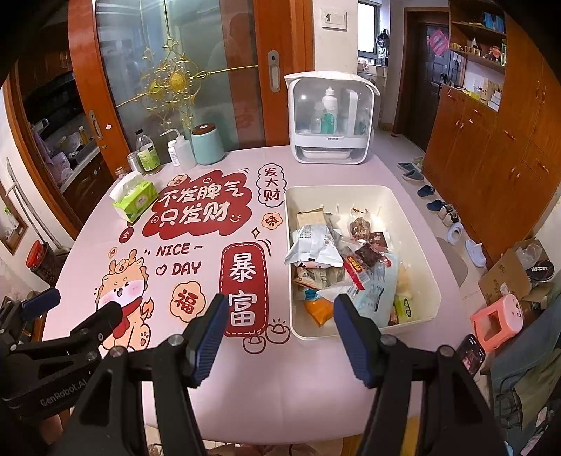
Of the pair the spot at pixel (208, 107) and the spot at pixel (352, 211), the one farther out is the spot at pixel (208, 107).
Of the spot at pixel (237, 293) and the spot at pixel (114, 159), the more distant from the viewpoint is the spot at pixel (114, 159).
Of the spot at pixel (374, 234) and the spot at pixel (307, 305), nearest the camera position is the spot at pixel (307, 305).
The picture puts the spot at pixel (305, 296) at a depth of 365 millimeters.
